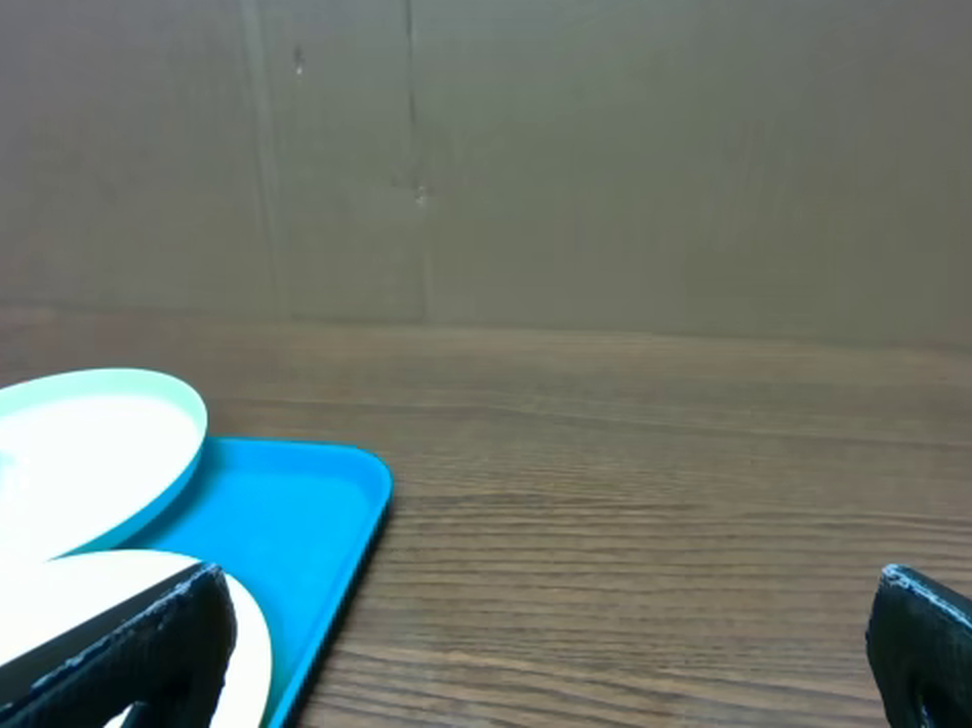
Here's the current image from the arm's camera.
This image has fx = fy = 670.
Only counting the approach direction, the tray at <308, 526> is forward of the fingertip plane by 22.7 cm.
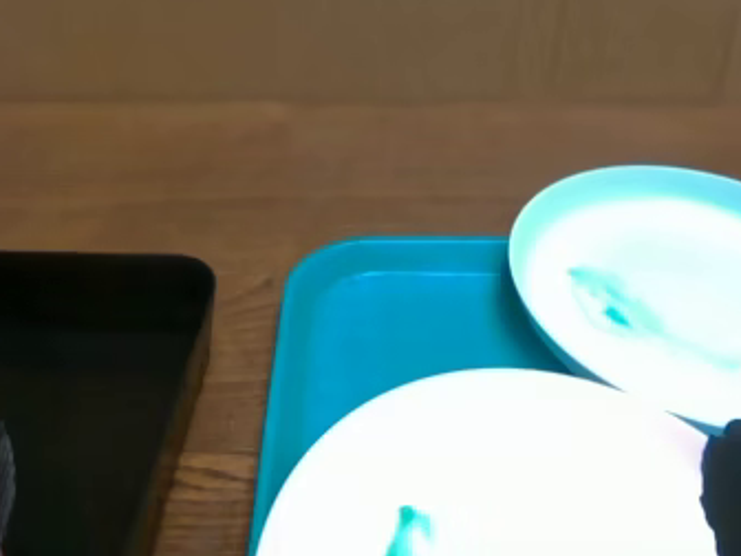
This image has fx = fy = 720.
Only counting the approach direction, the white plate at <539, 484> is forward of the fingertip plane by 13.1 cm.
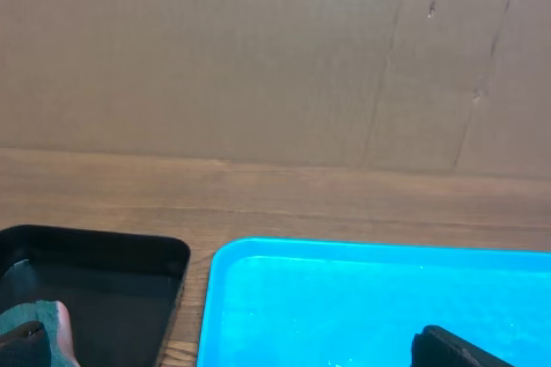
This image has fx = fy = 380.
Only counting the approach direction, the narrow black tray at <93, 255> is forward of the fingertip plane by 23.8 cm.
